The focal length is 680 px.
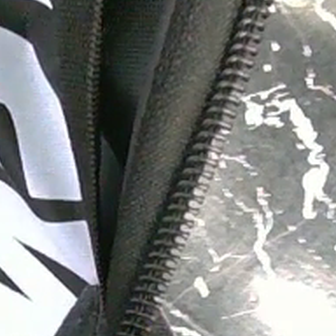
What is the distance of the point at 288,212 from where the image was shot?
11.01 inches

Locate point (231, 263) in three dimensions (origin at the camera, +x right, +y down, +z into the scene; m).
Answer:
(0.025, 0.038, 0.273)

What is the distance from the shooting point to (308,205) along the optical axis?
0.929 ft

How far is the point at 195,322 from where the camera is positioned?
10.68 inches

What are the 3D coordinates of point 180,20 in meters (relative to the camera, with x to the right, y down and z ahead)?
(0.002, -0.021, 0.097)

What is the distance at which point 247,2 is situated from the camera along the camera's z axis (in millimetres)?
96

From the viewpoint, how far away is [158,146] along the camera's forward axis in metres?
0.10

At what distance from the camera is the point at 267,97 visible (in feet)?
0.87

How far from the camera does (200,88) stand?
98 mm

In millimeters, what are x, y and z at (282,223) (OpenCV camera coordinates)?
(46, 23, 279)

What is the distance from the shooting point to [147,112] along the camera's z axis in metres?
0.10

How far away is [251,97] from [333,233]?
7.3 cm

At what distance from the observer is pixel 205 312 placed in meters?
0.27
